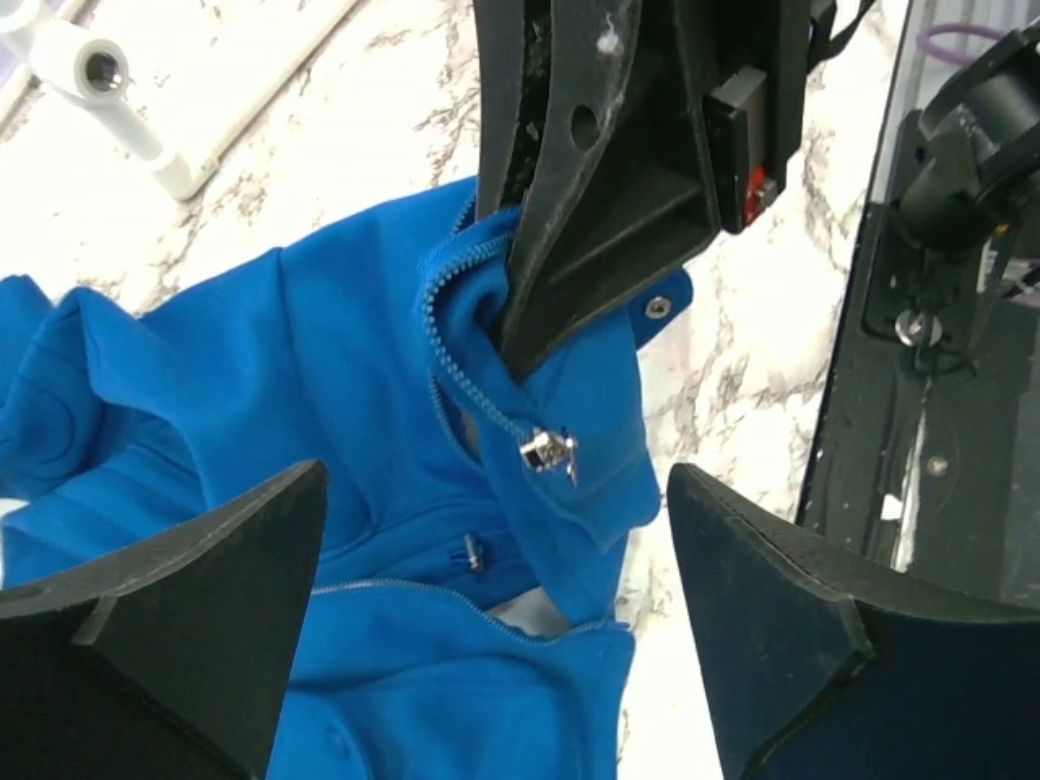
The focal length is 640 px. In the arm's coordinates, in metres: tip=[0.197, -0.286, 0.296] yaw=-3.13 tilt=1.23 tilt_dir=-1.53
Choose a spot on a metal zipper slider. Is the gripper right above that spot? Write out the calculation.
Metal zipper slider: pixel (550, 450)
Spot straight below the gripper: (544, 577)
Gap right in the picture ≈ 0.012 m
Gap up in the picture ≈ 0.011 m
Picture right, in the arm's axes = (cos(yaw), sin(yaw)) = (cos(-3.13), sin(-3.13)) = (-1.000, -0.012)
Picture up, in the arm's axes = (-sin(yaw), cos(yaw)) = (0.012, -1.000)
Move = gap right * picture right + gap up * picture up = 0.012 * (-1.000, -0.012) + 0.011 * (0.012, -1.000) = (-0.012, -0.011) m
Target = tip + move = (0.197, -0.286) + (-0.012, -0.011) = (0.185, -0.297) m
Length of the move = sqrt((-0.012)^2 + (-0.011)^2) = 0.016 m
Lined up (within 0.02 m)? 0.016 < 0.02, so yes
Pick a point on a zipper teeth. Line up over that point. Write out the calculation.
Zipper teeth: pixel (355, 584)
Spot straight below the gripper: (544, 577)
Gap right in the picture ≈ -0.098 m
Gap up in the picture ≈ -0.010 m
Picture right, in the arm's axes = (cos(yaw), sin(yaw)) = (cos(-3.13), sin(-3.13)) = (-1.000, -0.012)
Picture up, in the arm's axes = (-sin(yaw), cos(yaw)) = (0.012, -1.000)
Move = gap right * picture right + gap up * picture up = -0.098 * (-1.000, -0.012) + (-0.010) * (0.012, -1.000) = (0.098, 0.011) m
Target = tip + move = (0.197, -0.286) + (0.098, 0.011) = (0.295, -0.275) m
Length of the move = sqrt(0.098^2 + 0.011^2) = 0.099 m
Already lined up (within 0.02 m)? 0.099 >= 0.02, so no
